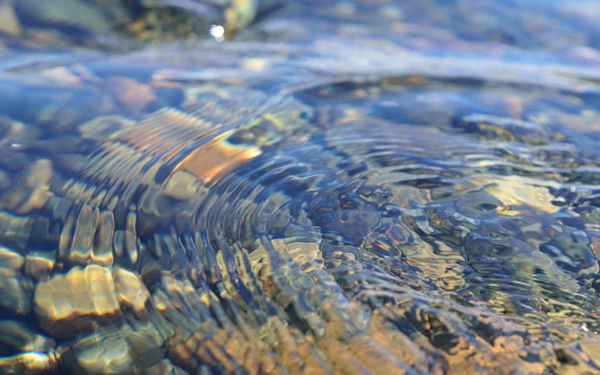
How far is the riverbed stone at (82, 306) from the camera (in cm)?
66.5
